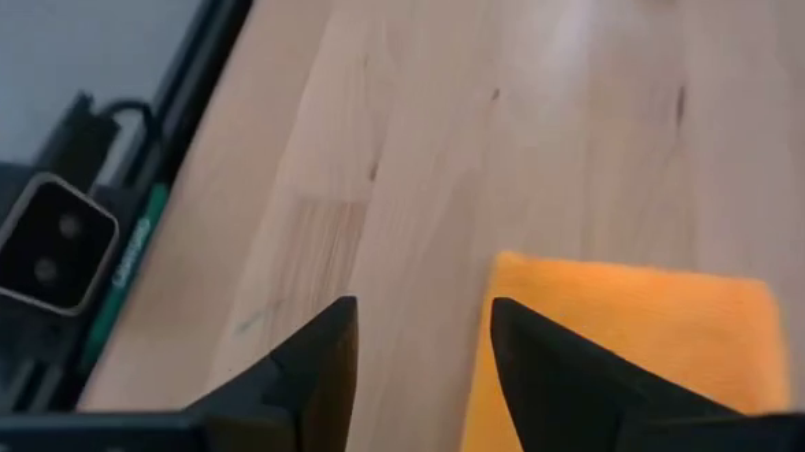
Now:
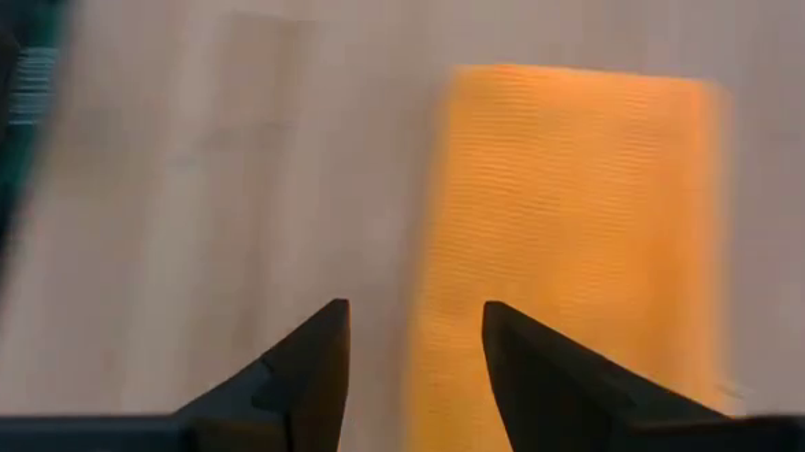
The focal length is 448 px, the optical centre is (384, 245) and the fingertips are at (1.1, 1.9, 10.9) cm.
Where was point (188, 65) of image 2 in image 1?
[262, 239]
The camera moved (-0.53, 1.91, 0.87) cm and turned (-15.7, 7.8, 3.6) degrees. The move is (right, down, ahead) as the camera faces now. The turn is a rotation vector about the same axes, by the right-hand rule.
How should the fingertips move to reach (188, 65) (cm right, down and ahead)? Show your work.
Match in image 1: (262, 239)
Lens distortion: small
Corrected for the turn = (262, 239) rotated by (15.7, -7.8, -3.6) degrees = (182, 120)
Shift in y = 120 - 65 = 55 px
Pixels from centre = 120 - 245 = -125 px
Depth = (focal length * move down - pixels from centre * move ahead) / shift = (448 * 1.91 - (-125) * 0.87) / 55 = (855.68 - (-108.75)) / 55 = 964.43 / 55 = 17.5 cm
Right of the camera: about -7.8 cm
Down from the camera: about -7.1 cm
Offset = (right, down, depth) - fingertips = (-7.8, -7.1, 17.5) - (1.1, 1.9, 10.9) = (-8.9, -9.0, 6.6) cm
Between the fingers? no
